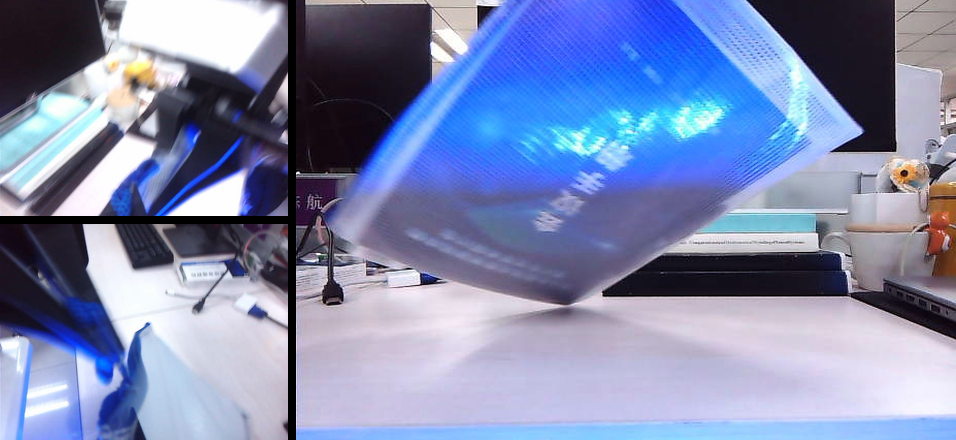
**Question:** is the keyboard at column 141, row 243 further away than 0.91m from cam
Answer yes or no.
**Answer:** No.

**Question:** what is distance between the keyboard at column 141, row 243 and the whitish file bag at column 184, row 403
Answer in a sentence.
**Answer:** The distance from the keyboard at column 141, row 243 to the whitish file bag at column 184, row 403 is 0.555m.

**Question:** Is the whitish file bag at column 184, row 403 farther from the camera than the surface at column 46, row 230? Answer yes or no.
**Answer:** Yes.

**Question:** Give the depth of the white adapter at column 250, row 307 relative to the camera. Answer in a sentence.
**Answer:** The white adapter at column 250, row 307 sits 0.517m from the camera.

